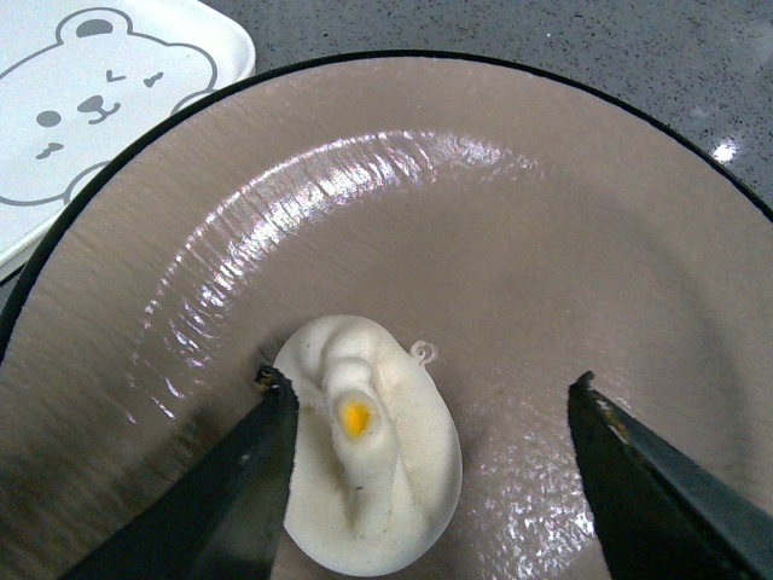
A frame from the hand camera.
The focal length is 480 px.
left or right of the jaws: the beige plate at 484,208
right

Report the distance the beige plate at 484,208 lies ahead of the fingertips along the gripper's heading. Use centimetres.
8.0

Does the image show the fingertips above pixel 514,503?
yes

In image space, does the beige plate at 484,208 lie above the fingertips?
yes

